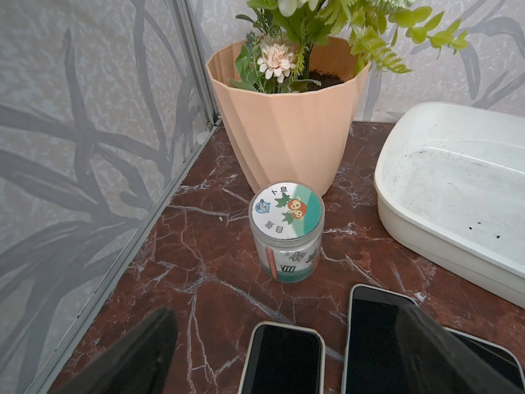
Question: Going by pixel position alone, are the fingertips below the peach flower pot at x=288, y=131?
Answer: Yes.

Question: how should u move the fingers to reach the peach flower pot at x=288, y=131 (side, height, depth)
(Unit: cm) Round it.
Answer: 0 cm right, 2 cm up and 18 cm forward.

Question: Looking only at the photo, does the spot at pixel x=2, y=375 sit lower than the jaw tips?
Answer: Yes.

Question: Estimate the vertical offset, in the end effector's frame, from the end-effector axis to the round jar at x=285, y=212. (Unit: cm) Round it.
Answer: 5 cm down.

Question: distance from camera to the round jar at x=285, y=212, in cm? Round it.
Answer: Approximately 25 cm.

